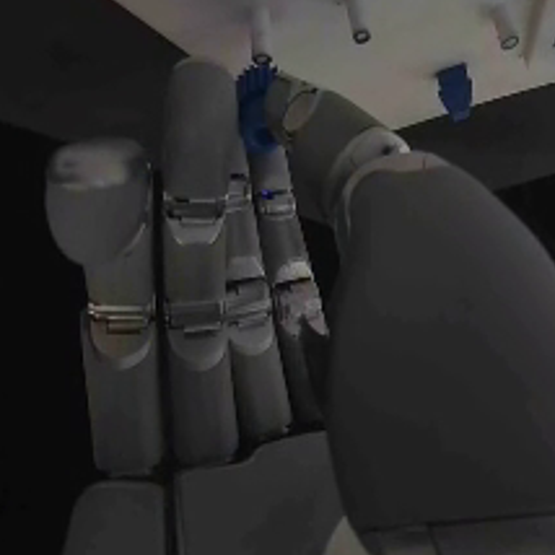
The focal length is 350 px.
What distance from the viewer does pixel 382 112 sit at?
0.220 meters

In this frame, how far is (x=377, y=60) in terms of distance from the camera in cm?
16.4

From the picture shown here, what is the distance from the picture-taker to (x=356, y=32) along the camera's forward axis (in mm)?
116

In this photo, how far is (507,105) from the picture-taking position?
222mm

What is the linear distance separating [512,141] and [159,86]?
34.5 cm

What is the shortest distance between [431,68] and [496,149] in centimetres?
21.6

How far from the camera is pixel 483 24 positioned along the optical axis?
13.4cm

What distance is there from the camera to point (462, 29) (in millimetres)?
139

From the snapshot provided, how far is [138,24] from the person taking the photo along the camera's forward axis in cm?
12.4

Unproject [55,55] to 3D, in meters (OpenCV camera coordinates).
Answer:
(-0.104, -0.074, 0.129)

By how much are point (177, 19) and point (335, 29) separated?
0.070 m

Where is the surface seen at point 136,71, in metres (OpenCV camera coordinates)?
(-0.072, -0.077, 0.153)

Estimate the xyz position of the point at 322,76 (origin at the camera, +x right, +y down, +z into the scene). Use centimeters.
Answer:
(2.3, -8.7, 17.4)

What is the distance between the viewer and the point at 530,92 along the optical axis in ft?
0.660

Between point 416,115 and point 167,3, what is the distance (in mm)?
185

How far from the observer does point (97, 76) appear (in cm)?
15.0
